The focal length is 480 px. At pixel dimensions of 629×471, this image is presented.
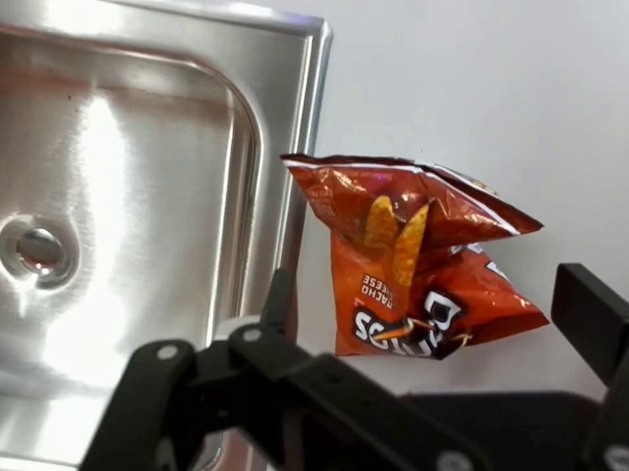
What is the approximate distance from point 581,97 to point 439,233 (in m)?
0.117

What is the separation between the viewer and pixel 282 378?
0.094 meters

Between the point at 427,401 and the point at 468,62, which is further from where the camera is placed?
the point at 468,62

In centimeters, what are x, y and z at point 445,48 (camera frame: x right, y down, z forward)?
(7.1, -10.1, 25.7)

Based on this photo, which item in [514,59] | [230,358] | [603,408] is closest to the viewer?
[603,408]

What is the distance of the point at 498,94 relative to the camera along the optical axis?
262mm

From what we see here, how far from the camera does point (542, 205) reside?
277 millimetres

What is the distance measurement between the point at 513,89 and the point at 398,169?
0.087 m

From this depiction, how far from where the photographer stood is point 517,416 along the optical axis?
0.288 feet

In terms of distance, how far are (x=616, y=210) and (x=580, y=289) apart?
16.8 cm

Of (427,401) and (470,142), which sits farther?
(470,142)

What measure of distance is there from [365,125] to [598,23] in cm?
13.2

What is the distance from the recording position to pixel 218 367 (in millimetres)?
114

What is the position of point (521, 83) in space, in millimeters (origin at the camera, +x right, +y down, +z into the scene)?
(113, -84, 259)

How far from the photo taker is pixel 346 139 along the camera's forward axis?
0.277m

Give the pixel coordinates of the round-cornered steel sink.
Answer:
(268,78)

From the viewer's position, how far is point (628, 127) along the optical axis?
0.847 ft

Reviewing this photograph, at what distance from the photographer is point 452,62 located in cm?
25.9
